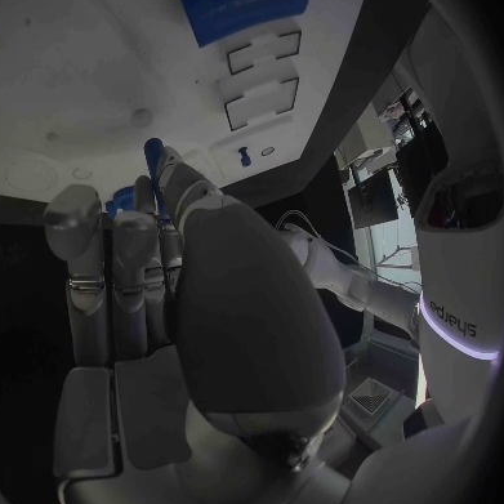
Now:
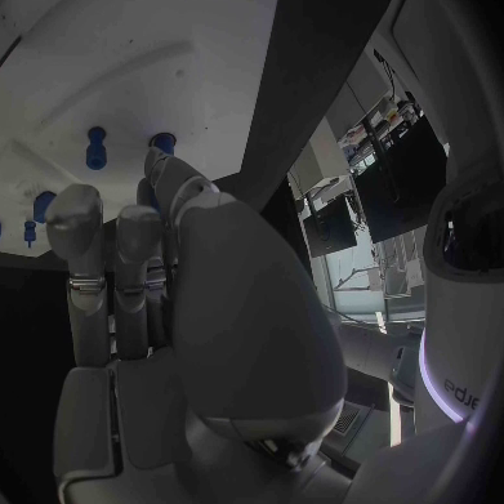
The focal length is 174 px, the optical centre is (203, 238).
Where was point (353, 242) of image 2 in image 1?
[396, 216]
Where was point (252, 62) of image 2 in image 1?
[314, 115]
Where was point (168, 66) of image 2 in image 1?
[282, 124]
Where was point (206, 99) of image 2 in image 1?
[292, 131]
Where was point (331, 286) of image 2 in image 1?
[375, 261]
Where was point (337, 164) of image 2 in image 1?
[380, 136]
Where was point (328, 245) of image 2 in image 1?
[371, 217]
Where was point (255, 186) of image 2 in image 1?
[308, 165]
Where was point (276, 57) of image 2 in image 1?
[325, 111]
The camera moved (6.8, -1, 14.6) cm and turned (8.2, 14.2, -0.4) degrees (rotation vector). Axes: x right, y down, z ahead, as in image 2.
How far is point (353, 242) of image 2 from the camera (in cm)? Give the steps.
Match in image 1: (396, 216)
Lens distortion: too large to triangulate
Estimated depth ≈ 108.4 cm
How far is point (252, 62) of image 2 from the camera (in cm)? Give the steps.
Match in image 1: (314, 115)
Lens distortion: too large to triangulate
Estimated depth ≈ 8.9 cm
